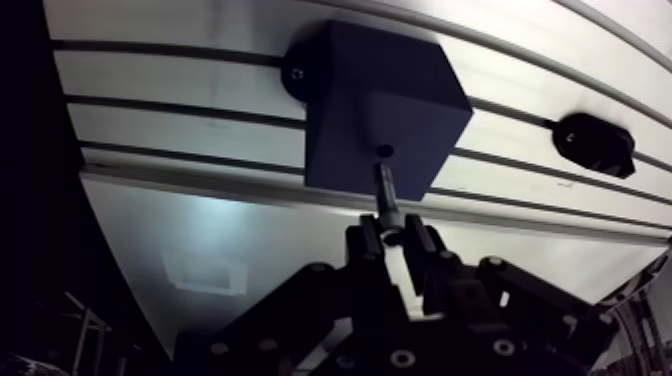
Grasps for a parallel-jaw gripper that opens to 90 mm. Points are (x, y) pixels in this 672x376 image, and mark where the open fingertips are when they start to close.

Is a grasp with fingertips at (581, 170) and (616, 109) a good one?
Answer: Yes

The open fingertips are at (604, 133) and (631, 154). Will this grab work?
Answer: No

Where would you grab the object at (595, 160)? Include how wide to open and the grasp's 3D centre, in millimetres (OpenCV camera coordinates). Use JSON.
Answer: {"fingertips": [[572, 165], [626, 116]], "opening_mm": 70, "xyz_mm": [244, -44, 270]}

